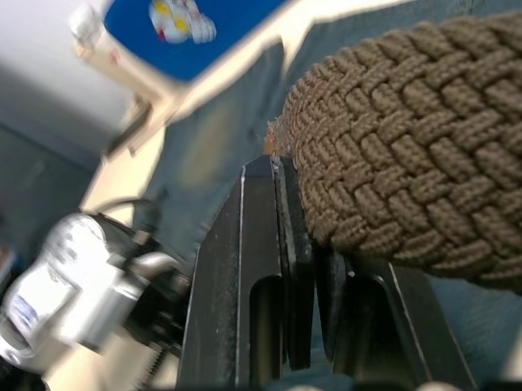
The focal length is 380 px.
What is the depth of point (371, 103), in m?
0.06
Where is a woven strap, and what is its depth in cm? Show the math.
Position in the image: (433, 138)
Edge pixels: (427, 24), (427, 271)
Size in pixels = 271 − 24 = 247 px
Physical size ≈ 3.8 cm
Distance = focal length × physical size ÷ size in pixels = 380 × 3.8 ÷ 247 = 5.8 cm
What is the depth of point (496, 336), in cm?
17.3
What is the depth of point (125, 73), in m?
0.70
